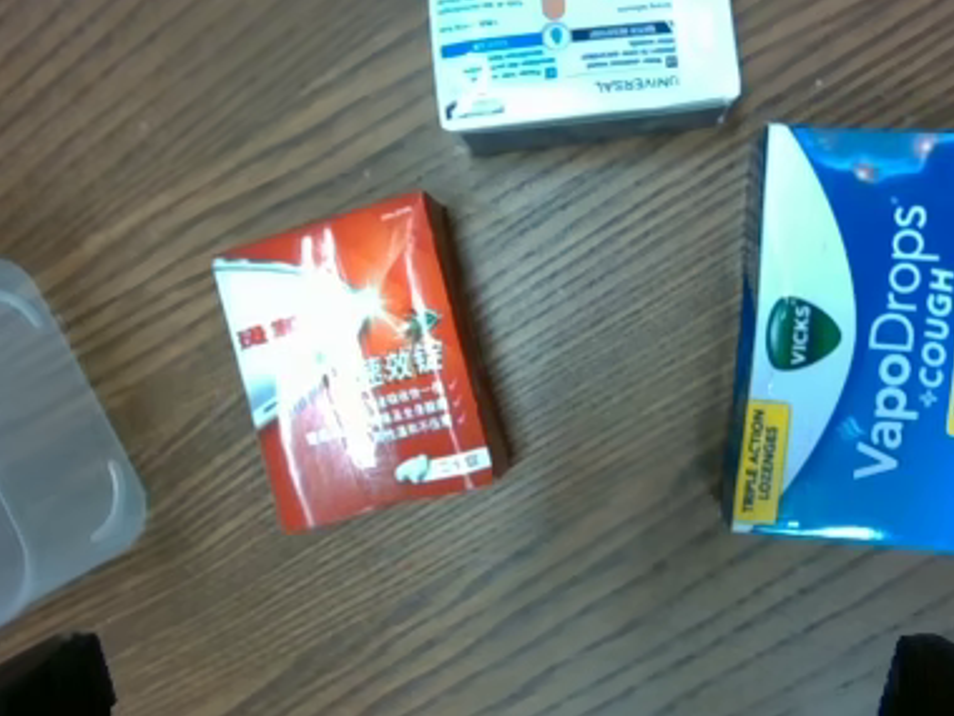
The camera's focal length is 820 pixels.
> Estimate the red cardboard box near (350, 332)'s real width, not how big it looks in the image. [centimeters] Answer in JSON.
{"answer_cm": 6.9}
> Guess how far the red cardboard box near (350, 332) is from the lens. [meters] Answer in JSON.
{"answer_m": 0.238}
